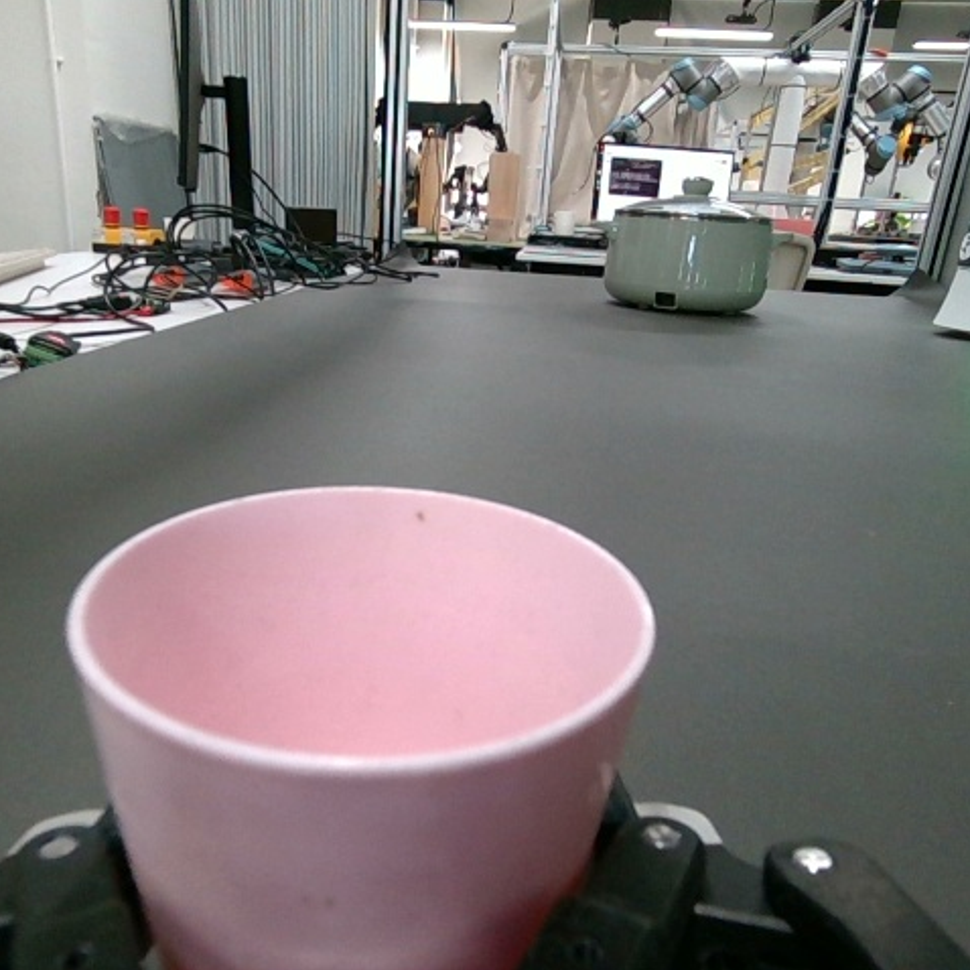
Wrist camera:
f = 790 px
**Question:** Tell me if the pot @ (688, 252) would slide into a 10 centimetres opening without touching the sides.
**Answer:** No.

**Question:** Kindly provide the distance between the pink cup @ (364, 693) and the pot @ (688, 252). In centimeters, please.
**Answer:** ~111.5 centimetres.

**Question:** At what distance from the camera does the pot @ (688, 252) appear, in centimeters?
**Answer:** ~111.9 centimetres.

